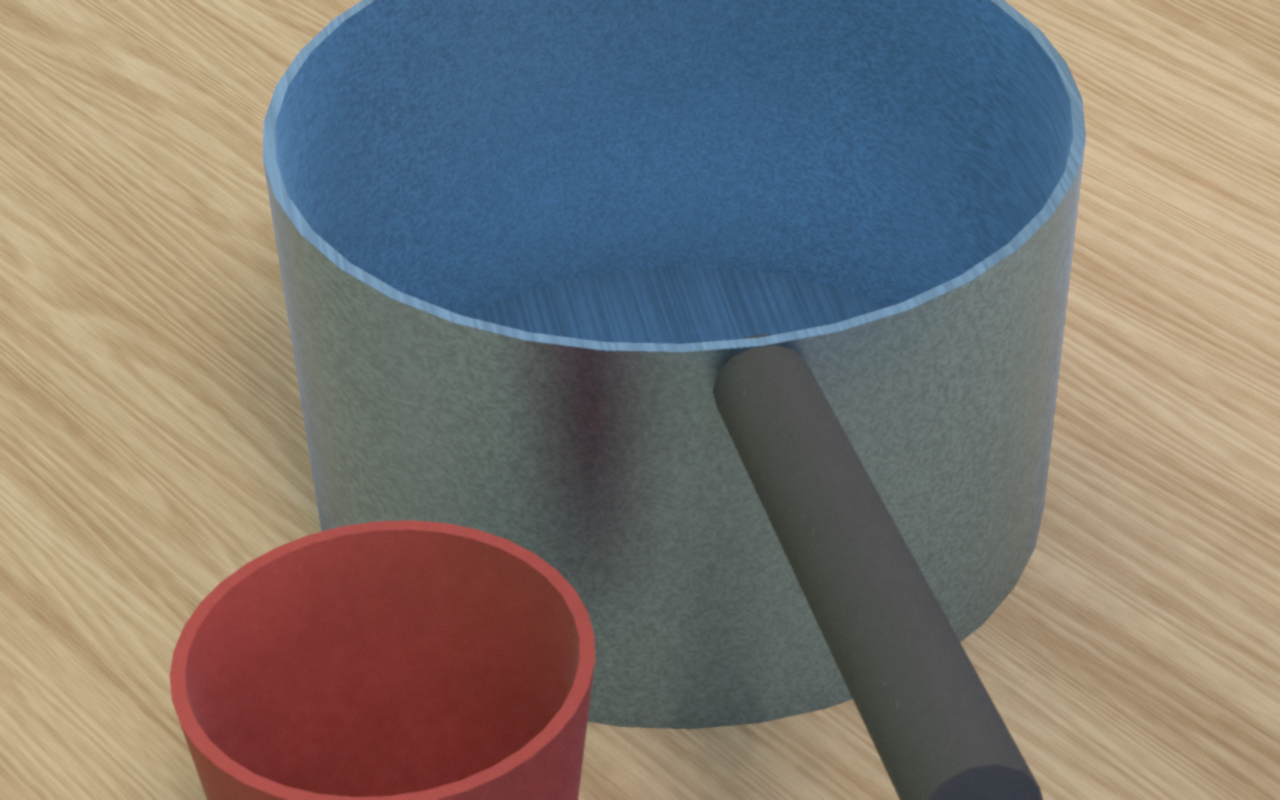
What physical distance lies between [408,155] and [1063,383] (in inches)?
7.58

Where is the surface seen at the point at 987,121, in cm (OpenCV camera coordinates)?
(9.2, -7.4, 74.3)

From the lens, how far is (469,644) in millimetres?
594

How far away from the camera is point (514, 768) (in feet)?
1.727

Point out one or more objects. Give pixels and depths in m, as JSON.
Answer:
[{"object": "pot", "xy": [698, 238], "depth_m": 0.821}]

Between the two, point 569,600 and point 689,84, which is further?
point 689,84

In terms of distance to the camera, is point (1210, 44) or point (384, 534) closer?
point (384, 534)

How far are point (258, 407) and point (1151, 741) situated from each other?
0.268 m

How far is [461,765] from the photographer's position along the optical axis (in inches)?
24.04

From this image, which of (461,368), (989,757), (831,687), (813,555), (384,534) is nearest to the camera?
(989,757)

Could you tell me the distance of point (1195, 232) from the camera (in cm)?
84.2

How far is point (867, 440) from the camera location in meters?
0.634

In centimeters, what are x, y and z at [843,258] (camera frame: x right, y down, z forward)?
(5.9, -4.1, 80.9)

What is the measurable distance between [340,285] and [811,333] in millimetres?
110

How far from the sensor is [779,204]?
809mm

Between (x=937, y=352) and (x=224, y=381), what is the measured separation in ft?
0.811

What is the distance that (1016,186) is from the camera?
73.8 cm

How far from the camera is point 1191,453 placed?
2.485 feet
